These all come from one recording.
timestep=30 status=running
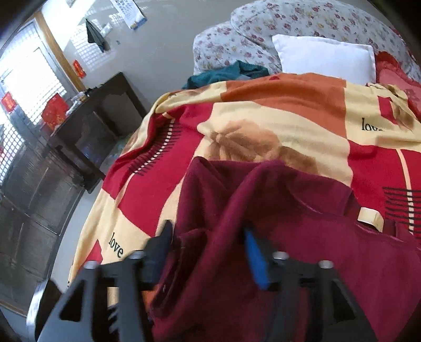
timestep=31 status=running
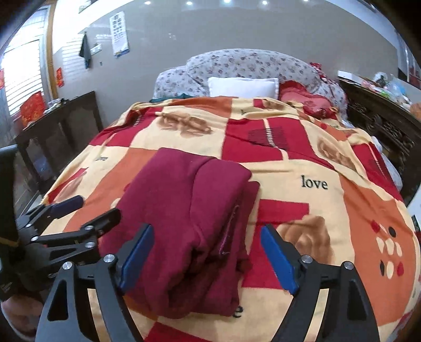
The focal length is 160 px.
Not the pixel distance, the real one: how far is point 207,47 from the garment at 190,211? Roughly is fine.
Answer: Best guess: 126 centimeters.
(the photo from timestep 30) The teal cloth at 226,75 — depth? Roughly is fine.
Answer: Somewhere near 45 centimeters.
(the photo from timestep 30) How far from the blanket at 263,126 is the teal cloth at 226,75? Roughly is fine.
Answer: approx 36 centimeters
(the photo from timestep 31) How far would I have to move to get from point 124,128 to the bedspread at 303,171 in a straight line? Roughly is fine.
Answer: My estimate is 59 centimeters.
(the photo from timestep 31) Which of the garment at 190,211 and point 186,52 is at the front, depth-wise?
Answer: The garment at 190,211 is the nearer one.
